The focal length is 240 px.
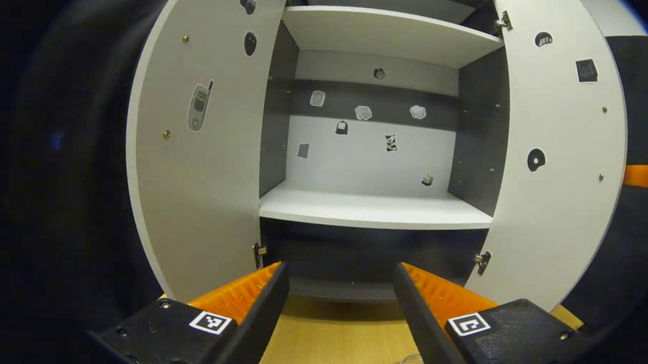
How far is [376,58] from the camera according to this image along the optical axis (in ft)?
1.839

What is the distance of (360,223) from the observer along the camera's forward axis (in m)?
0.377

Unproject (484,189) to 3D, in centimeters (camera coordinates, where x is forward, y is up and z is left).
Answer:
(42.2, -2.7, -35.4)

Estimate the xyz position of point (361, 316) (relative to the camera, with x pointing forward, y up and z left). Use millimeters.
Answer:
(480, -386, -84)

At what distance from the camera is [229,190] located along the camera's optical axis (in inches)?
10.91

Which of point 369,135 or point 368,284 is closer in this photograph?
point 368,284

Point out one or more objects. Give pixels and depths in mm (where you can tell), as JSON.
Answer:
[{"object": "wooden table", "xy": [323, 351]}, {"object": "cabinet", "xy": [381, 206], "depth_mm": 466}]

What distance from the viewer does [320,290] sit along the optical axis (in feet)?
1.413

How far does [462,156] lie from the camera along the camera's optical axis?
0.547 metres

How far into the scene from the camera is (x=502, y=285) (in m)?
0.280

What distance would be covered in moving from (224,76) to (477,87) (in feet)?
1.891

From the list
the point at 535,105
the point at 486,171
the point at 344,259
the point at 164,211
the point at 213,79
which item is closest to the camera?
the point at 164,211

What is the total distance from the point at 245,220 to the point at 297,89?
1.468ft

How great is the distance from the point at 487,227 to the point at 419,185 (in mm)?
297

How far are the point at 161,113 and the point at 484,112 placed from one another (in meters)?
0.595

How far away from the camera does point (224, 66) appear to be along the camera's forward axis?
0.207m

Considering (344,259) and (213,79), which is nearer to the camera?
(213,79)

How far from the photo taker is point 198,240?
21.1cm
